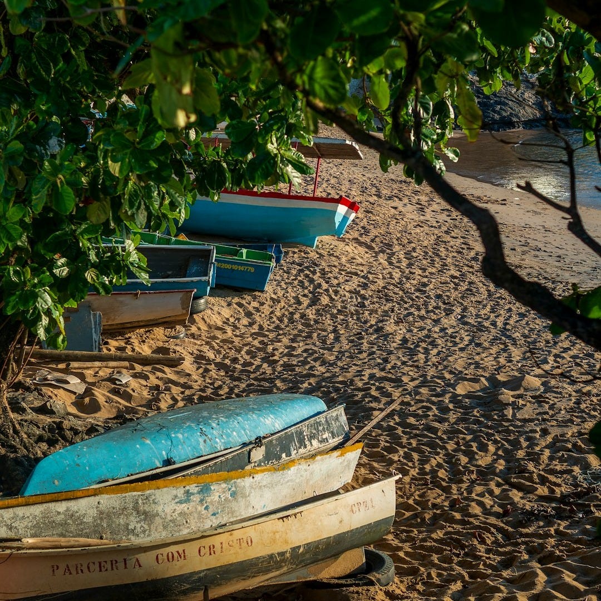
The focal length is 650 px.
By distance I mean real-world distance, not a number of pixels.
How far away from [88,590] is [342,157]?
9.74m

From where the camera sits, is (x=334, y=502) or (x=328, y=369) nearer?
(x=334, y=502)

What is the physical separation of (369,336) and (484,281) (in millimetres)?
3331

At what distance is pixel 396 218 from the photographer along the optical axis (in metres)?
14.9

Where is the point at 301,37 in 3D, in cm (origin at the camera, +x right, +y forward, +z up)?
(0, 129, 52)

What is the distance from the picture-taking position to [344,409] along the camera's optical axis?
6230 millimetres

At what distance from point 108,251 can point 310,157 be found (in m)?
8.42

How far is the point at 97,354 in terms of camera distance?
7.27m

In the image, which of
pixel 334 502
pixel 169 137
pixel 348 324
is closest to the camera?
pixel 169 137

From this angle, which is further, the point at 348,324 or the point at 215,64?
the point at 348,324

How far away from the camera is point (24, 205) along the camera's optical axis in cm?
315

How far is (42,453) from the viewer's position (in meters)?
4.70

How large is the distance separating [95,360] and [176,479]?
3.94m

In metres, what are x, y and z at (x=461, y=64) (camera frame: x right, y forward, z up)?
(0.46, 1.87, 0.68)

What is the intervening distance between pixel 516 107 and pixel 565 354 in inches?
1301

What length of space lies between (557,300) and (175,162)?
2312mm

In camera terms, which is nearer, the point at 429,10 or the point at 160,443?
the point at 429,10

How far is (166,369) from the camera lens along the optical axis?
7.68 meters

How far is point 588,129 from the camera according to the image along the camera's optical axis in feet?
9.24

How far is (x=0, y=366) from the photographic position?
486cm

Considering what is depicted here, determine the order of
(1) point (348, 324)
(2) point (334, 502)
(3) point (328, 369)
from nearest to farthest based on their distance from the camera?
1. (2) point (334, 502)
2. (3) point (328, 369)
3. (1) point (348, 324)

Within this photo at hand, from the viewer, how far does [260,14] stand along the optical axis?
1231 mm

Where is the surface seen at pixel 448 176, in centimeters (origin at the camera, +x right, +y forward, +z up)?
(505, 2223, 423)
